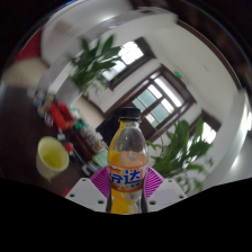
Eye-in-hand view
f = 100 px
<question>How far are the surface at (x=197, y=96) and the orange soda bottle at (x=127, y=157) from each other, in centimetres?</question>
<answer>434.9 centimetres.</answer>
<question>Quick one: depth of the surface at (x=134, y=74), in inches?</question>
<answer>140.8 inches.</answer>
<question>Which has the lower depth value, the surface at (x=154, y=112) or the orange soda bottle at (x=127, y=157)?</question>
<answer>The orange soda bottle at (x=127, y=157).</answer>
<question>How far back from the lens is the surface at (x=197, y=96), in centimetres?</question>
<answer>309.9 centimetres.</answer>
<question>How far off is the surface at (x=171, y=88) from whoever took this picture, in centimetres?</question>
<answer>367.8 centimetres.</answer>
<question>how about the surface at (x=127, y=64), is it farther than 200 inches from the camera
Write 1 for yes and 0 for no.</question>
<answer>0</answer>
